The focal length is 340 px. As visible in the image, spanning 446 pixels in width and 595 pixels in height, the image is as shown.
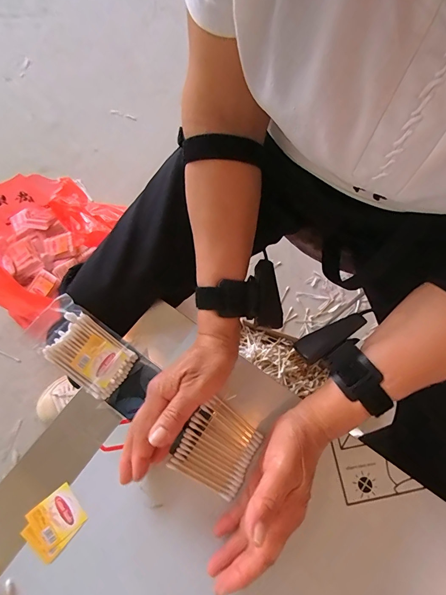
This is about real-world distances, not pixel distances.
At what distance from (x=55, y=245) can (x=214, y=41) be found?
0.653 m

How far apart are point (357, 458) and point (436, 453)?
110 mm

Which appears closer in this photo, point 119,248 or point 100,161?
point 119,248

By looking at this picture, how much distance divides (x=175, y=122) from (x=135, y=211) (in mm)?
812

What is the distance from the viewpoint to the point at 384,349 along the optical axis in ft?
0.954

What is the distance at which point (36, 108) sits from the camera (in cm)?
105.4

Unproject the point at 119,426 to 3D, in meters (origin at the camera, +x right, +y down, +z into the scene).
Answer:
(-0.107, 0.133, 0.349)

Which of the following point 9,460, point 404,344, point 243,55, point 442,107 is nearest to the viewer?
point 442,107

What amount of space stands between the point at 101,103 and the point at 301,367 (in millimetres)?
1018

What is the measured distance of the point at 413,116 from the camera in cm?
19.3

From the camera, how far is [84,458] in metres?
0.339

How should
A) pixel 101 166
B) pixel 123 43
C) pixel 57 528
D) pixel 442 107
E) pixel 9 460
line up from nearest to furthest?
1. pixel 442 107
2. pixel 57 528
3. pixel 9 460
4. pixel 101 166
5. pixel 123 43

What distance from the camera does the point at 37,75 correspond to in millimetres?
1114

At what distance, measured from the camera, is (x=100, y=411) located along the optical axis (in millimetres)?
354

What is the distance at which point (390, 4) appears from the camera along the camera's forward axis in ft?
0.549

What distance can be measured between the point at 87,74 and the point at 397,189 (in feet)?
4.170

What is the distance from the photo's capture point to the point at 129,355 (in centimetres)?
36.4

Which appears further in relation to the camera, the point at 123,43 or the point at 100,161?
the point at 123,43

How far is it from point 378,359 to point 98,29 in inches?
57.97

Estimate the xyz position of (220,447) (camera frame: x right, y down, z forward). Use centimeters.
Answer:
(-0.3, 15.4, 34.7)

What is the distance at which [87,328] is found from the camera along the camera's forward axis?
36.1 centimetres

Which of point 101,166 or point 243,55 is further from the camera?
point 101,166

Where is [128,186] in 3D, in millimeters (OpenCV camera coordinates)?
(-287, -336, 1021)
